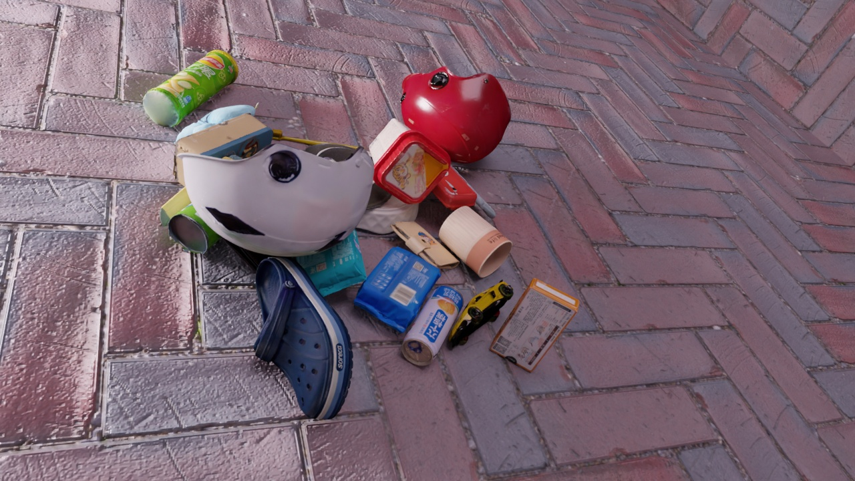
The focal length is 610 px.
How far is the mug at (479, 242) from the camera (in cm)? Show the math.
Edges: (447, 216), (501, 264)
Physical span parallel to the image plane: about 12.9 cm
Apparent span = sqrt((501 - 447)^2 + (264 - 216)^2) = 72 px
Distance = focal length * physical span / apparent span = 610 * 12.9 / 72 = 109.3 cm
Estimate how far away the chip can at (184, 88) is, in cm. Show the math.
Edges: (148, 116), (235, 61)
Physical span parallel to the image plane: about 19.2 cm
Apparent span = sqrt((235 - 148)^2 + (116 - 61)^2) = 103 px
Distance = focal length * physical span / apparent span = 610 * 19.2 / 103 = 113.7 cm
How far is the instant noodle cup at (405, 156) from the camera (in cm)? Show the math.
Edges: (372, 141), (436, 185)
Physical span parallel to the image plane: about 13.7 cm
Apparent span = sqrt((436 - 372)^2 + (185 - 141)^2) = 78 px
Distance = focal length * physical span / apparent span = 610 * 13.7 / 78 = 107.1 cm
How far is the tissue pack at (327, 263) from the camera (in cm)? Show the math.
Edges: (296, 260), (357, 232)
Physical span parallel to the image plane: about 10.1 cm
Apparent span = sqrt((357 - 296)^2 + (260 - 232)^2) = 67 px
Distance = focal length * physical span / apparent span = 610 * 10.1 / 67 = 92.0 cm
